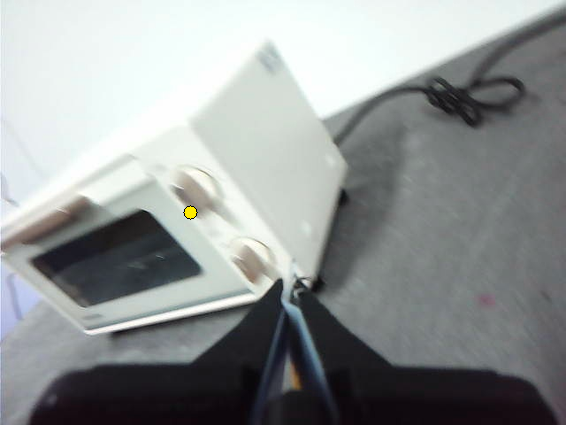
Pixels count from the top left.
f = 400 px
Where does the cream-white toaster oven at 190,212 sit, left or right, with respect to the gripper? left
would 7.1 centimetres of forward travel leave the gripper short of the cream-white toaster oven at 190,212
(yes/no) yes
